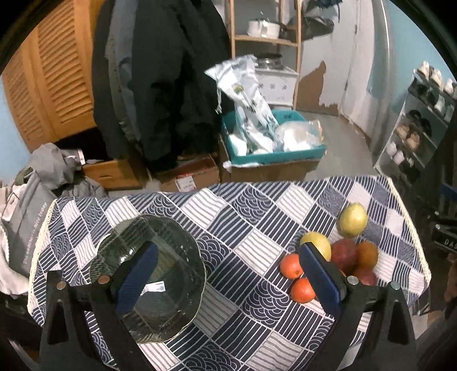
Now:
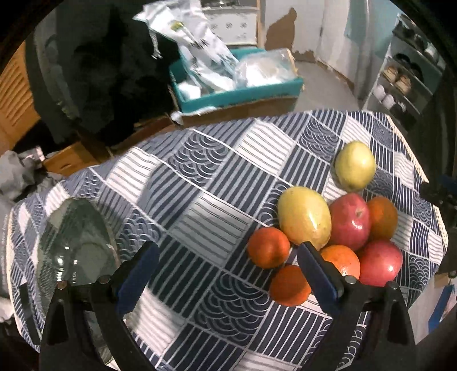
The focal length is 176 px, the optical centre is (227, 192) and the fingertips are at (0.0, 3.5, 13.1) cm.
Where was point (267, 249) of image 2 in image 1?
[291, 266]
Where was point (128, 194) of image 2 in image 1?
[199, 221]
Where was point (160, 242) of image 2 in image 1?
[227, 256]
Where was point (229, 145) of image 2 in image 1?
[272, 199]
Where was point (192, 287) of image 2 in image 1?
[243, 287]
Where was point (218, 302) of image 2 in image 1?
[258, 298]
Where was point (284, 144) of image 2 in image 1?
[307, 202]
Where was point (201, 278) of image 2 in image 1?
[249, 281]
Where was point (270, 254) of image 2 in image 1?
[292, 269]
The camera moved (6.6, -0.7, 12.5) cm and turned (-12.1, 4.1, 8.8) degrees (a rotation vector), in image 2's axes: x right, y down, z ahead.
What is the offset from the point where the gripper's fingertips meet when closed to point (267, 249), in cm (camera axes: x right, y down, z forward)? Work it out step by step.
In image 1: (291, 266)
Lens distortion: too large to triangulate
Depth by eye ≈ 16.2 cm
Right of the camera ≈ 3.9 cm
Down from the camera ≈ 5.5 cm
Offset = (right, down, depth) − fingertips = (3.9, 5.5, 16.2) − (0.0, 3.5, 13.1) = (3.9, 2.0, 3.1) cm
If I closed now, would that point be between the fingertips? no
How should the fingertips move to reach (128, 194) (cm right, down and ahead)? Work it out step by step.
In image 1: (199, 221)
Lens distortion: too large to triangulate
Depth by eye ≈ 22.2 cm
Right of the camera ≈ -14.0 cm
Down from the camera ≈ 0.2 cm
Offset = (right, down, depth) − fingertips = (-14.0, 0.2, 22.2) − (0.0, 3.5, 13.1) = (-14.0, -3.3, 9.1) cm
If I closed now, would that point be between the fingertips? no
